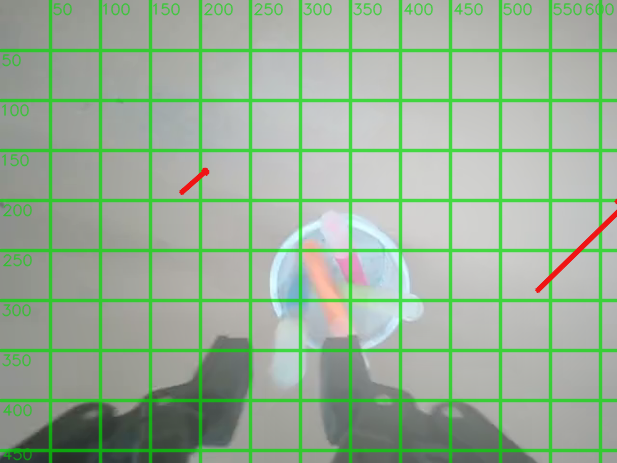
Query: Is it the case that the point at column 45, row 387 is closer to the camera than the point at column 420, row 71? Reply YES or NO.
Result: NO
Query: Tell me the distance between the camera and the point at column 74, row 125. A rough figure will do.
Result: 346 mm
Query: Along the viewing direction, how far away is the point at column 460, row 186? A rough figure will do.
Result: 313 mm
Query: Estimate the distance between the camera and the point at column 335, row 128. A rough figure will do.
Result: 319 mm
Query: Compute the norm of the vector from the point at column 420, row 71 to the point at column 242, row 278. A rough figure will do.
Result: 236 mm
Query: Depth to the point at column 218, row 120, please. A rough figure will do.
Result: 329 mm
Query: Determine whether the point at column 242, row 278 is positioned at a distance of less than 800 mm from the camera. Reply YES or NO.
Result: YES
